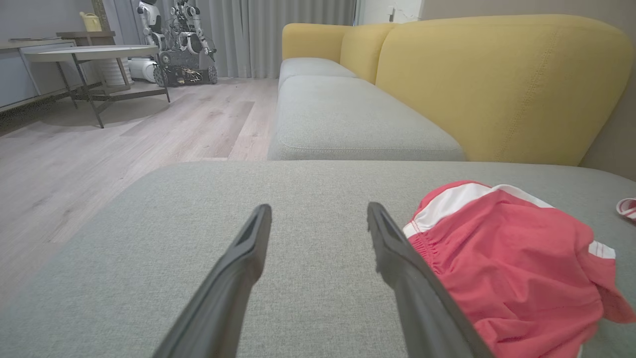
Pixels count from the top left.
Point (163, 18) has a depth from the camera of 10 ft.
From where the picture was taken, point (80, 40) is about 7 ft away.
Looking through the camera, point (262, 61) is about 11 ft away.
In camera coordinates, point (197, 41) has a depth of 9 ft.
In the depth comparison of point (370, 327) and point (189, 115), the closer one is point (370, 327).
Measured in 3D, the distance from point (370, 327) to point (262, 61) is 13 ft.
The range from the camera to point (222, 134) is 5 ft.
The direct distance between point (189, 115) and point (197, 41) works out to 5 ft.
